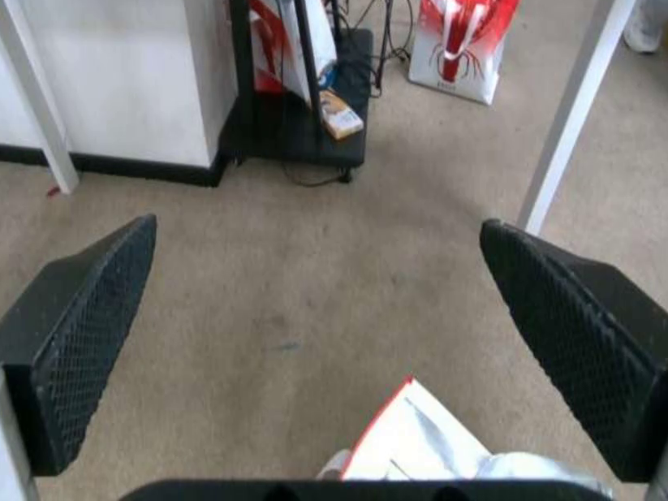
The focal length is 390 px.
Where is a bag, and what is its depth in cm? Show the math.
Location: (469, 2)
Edges: (419, 15), (504, 38)
Apparent span = sqrt((504 - 419)^2 + (38 - 15)^2) = 88 px
Real span ≈ 25.6 cm
Depth = focal length * real span / apparent span = 390 * 25.6 / 88 = 113.5 cm
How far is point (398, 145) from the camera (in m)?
1.168
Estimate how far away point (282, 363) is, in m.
0.761
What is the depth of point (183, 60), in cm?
91.9
